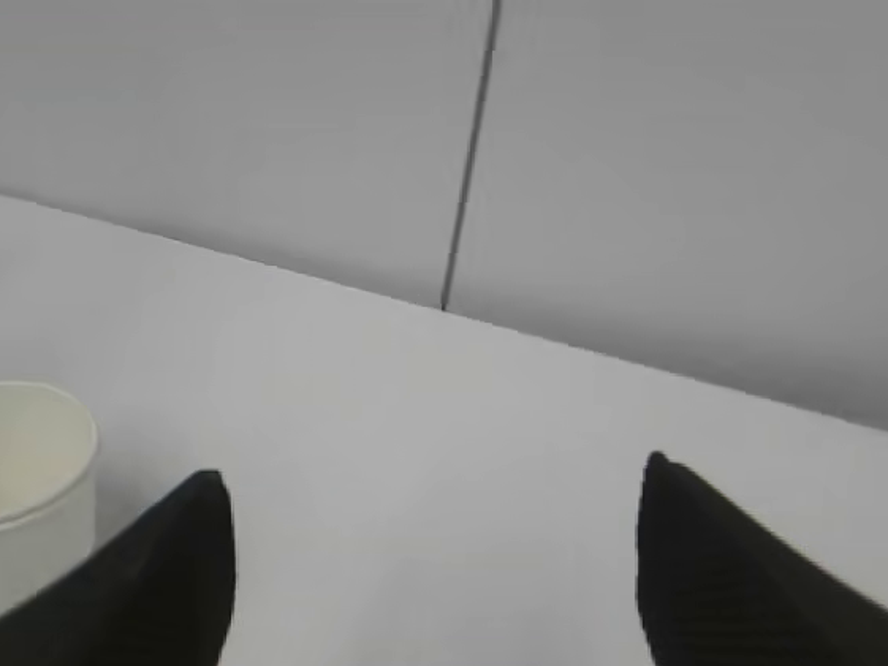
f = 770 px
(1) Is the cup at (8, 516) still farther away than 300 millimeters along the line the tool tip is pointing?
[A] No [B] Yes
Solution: [A]
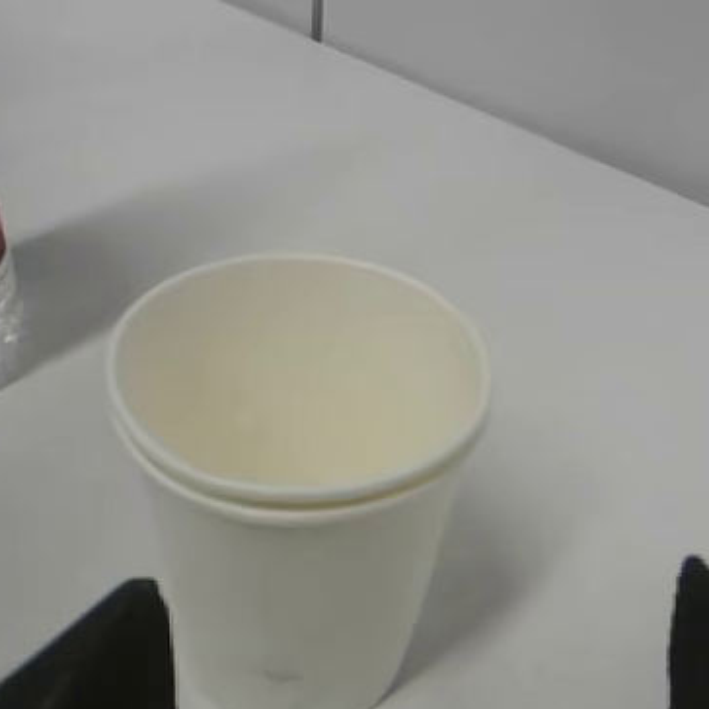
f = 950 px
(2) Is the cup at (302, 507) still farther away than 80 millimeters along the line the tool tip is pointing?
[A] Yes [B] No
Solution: [B]
